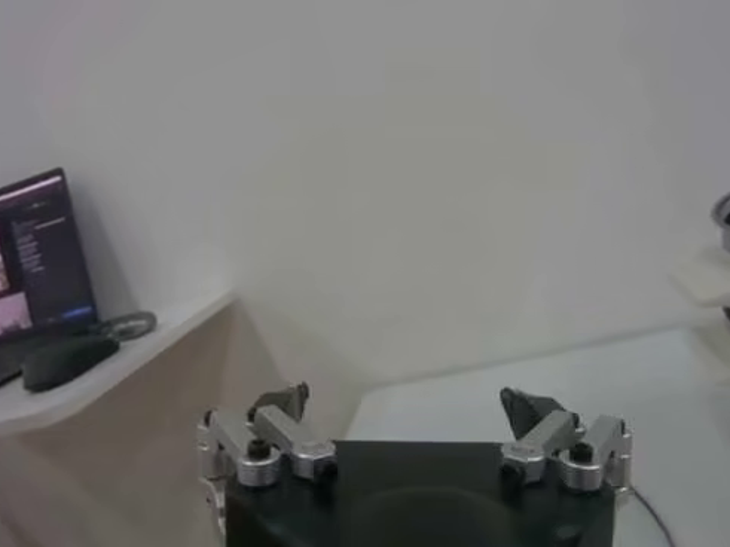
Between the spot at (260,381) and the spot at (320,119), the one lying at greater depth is the spot at (260,381).
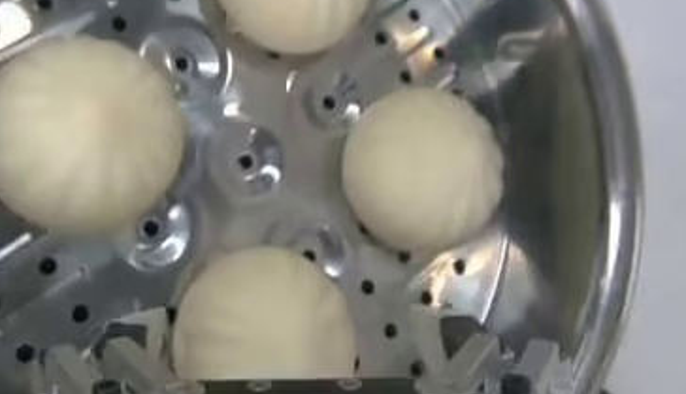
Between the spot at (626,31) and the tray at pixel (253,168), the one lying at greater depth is the spot at (626,31).
